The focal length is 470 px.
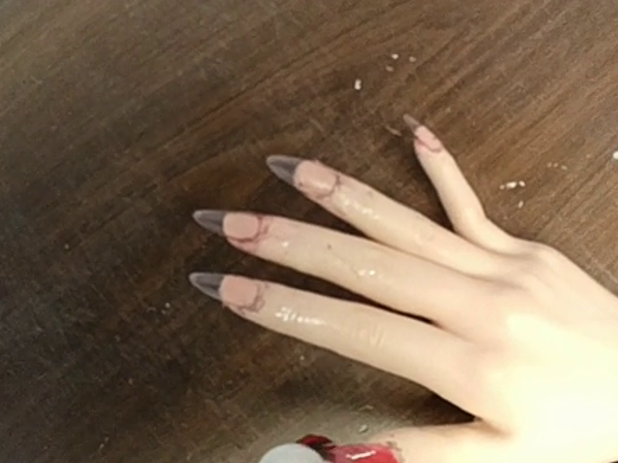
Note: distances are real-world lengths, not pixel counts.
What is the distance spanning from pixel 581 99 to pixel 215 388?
20.3 cm

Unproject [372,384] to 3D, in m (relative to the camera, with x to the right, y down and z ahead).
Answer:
(0.024, 0.058, 0.171)

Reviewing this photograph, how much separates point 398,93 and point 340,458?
140 mm

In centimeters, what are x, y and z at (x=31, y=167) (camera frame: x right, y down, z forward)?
(-12.6, -3.0, 18.6)

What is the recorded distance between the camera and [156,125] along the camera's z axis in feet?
0.614

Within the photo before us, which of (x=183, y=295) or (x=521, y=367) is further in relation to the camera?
(x=183, y=295)

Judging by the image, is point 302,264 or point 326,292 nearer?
point 302,264

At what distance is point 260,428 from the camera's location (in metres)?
0.169

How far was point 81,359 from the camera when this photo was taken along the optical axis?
6.86 inches

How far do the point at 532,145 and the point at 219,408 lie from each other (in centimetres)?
16.8

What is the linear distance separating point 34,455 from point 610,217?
27.7cm

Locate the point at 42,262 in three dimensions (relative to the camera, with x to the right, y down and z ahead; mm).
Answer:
(-115, 13, 180)

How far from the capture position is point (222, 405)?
171 mm

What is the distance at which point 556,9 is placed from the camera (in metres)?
0.193

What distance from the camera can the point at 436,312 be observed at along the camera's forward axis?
0.476 feet

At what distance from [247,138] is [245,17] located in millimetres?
59

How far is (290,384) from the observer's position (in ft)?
0.563

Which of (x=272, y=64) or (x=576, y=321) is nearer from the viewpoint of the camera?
(x=576, y=321)

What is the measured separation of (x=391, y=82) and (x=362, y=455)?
0.143 metres

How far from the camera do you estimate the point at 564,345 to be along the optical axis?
0.135 m

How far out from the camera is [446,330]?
0.472 ft
